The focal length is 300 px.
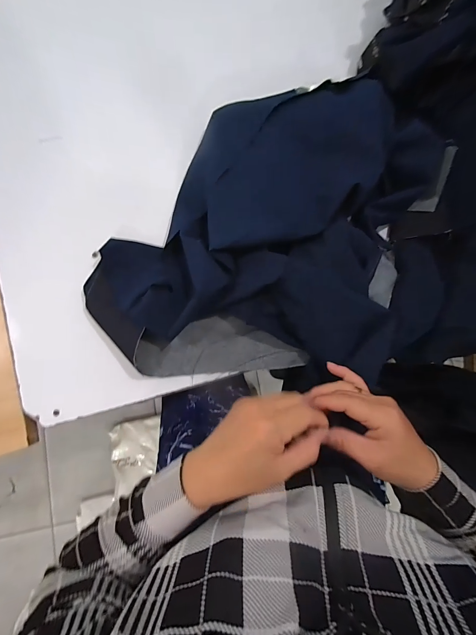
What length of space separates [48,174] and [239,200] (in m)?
0.320

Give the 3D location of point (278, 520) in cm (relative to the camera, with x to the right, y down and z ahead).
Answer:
(3.1, 15.8, 23.2)

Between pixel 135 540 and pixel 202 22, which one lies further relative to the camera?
pixel 202 22

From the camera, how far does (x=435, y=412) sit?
59.6 cm

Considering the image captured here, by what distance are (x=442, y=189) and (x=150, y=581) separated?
552 millimetres

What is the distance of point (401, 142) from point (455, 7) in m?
0.151

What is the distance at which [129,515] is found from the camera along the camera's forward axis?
265 millimetres

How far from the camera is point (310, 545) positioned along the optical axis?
8.70 inches

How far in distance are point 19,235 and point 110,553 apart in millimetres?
432

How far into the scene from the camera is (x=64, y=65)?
19.54 inches

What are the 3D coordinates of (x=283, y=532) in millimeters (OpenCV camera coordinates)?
(34, 161, 223)

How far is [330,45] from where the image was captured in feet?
1.702

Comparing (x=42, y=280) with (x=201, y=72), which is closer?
(x=42, y=280)

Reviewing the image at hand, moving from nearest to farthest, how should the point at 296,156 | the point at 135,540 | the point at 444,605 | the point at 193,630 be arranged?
the point at 193,630 < the point at 444,605 < the point at 135,540 < the point at 296,156

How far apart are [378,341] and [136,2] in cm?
69.9

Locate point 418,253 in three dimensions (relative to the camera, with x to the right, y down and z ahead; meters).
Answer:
(0.264, -0.093, 0.436)

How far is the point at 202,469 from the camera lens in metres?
0.250

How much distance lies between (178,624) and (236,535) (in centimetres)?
6.4

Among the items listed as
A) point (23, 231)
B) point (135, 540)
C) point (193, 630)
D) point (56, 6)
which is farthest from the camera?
point (56, 6)

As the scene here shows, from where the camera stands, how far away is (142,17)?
1.726ft

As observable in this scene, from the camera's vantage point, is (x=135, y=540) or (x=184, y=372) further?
(x=184, y=372)

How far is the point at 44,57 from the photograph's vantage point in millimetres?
487

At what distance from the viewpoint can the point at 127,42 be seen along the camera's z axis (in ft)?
1.718
